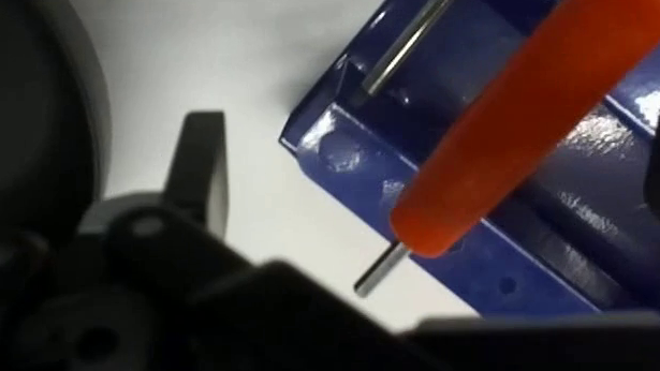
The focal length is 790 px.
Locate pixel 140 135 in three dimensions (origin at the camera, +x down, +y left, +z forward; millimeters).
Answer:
(-22, 84, 347)

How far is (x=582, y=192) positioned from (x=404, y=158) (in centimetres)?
7.3

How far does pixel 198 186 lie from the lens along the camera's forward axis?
0.420 ft

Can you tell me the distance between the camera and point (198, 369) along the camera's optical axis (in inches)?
3.95

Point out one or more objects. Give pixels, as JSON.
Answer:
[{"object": "handle", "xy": [542, 103]}]

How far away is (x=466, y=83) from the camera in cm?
30.3

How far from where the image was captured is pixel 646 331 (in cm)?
9.7

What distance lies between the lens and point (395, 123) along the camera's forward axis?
0.981ft

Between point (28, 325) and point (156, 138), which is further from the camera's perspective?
point (156, 138)

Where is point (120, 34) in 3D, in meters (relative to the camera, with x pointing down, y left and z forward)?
(-0.065, 0.091, 0.336)

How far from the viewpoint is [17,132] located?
34.7 cm

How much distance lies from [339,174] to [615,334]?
0.211m

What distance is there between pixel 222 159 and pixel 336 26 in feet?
0.609

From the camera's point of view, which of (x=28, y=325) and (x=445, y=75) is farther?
(x=445, y=75)

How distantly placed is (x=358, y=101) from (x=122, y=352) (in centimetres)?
19.4

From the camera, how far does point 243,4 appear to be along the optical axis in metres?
0.326

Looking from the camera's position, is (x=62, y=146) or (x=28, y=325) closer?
(x=28, y=325)

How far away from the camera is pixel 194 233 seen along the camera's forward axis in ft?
0.371
